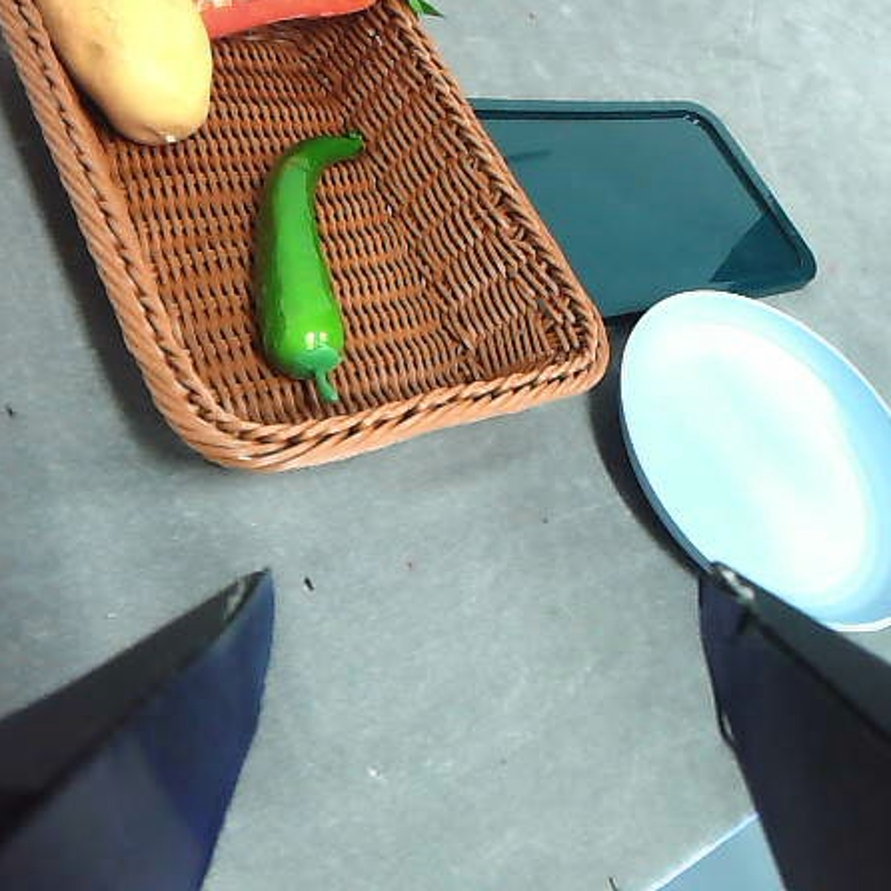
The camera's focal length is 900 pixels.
**Question:** The basket at [400, 416]: how far in front of the fingers, along the direction the hand points? Round it. Spell it out.
**Answer:** Eighteen centimetres

**Question:** Estimate how far the pepper at [294, 266] sits to the left or right of the gripper tips. Round it. Spell it out.
**Answer:** Left: eight centimetres

**Question:** Lateral offset, tool tip to the basket at [400, 416]? Round it. Spell it out.
**Answer:** Left: three centimetres

**Question:** 40 centimetres forward along the gripper axis — would that still leave it short of the pepper at [294, 266]?
**Answer:** No

